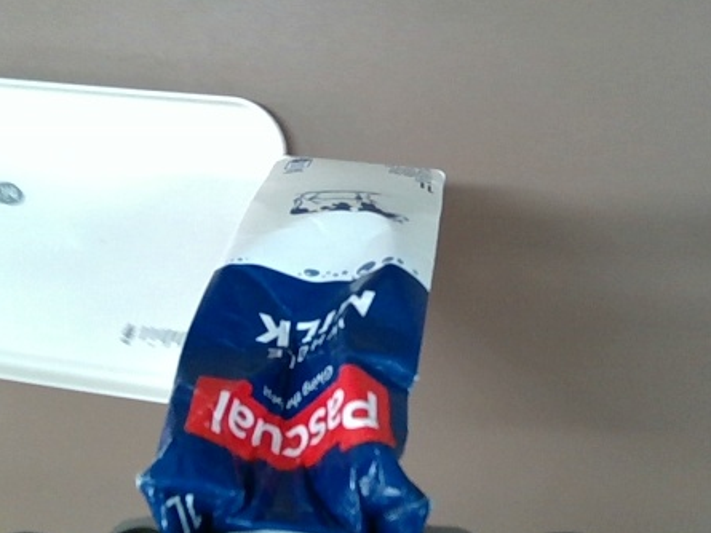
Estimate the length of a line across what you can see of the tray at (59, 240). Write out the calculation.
Physical size: about 22.7 cm
Edges: (44, 386), (70, 85)
Size in pixels = sqrt((70 - 44)^2 + (386 - 85)^2) = 302 px
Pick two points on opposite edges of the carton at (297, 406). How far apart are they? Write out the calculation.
Physical size: about 5.0 cm
Edges: (170, 401), (406, 412)
Size in pixels = sqrt((406 - 170)^2 + (412 - 401)^2) = 236 px
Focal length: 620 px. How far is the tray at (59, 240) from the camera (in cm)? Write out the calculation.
Depth = focal length * physical size / size in pixels = 620 * 22.7 / 302 = 46.6 cm
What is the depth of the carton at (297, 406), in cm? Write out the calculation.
Depth = focal length * physical size / size in pixels = 620 * 5.0 / 236 = 13.1 cm
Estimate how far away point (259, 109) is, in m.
0.392
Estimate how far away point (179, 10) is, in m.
0.385
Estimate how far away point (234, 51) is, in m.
0.388
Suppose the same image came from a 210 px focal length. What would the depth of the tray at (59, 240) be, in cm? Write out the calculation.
Depth = focal length * physical size / size in pixels = 210 * 22.7 / 302 = 15.8 cm
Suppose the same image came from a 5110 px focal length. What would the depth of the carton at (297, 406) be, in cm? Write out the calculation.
Depth = focal length * physical size / size in pixels = 5110 * 5.0 / 236 = 108.3 cm
